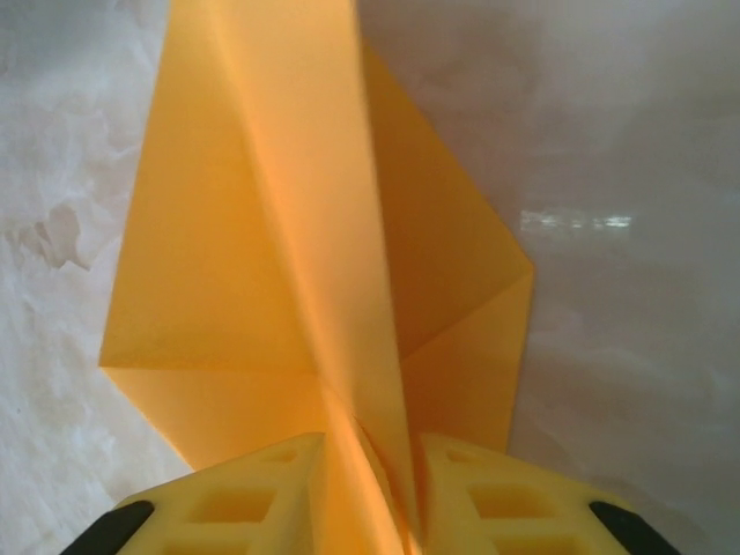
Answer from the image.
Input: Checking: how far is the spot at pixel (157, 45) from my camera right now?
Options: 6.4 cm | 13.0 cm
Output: 13.0 cm
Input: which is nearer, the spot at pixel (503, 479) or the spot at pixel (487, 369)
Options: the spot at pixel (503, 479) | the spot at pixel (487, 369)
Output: the spot at pixel (503, 479)
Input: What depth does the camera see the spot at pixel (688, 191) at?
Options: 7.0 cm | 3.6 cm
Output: 7.0 cm
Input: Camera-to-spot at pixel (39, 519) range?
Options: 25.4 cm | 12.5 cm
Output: 25.4 cm
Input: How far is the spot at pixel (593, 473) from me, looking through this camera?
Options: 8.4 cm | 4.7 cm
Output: 8.4 cm
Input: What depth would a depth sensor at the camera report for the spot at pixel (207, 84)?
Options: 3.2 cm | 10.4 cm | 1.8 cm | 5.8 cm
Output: 10.4 cm
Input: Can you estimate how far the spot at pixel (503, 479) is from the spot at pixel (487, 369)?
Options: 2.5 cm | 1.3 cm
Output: 2.5 cm
